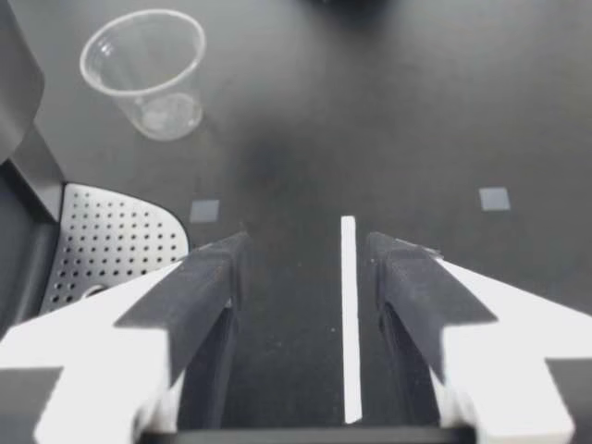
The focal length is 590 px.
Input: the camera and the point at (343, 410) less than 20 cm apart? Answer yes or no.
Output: No
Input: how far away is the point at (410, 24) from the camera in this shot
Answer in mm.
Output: The camera is 516 mm from the point at (410, 24).
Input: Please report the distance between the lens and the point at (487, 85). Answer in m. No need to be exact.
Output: Depth: 0.47 m.
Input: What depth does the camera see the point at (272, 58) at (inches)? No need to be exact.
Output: About 20 in from the camera.
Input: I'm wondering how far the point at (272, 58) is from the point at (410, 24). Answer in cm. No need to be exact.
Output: Roughly 12 cm.
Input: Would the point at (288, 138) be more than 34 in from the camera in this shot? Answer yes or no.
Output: No
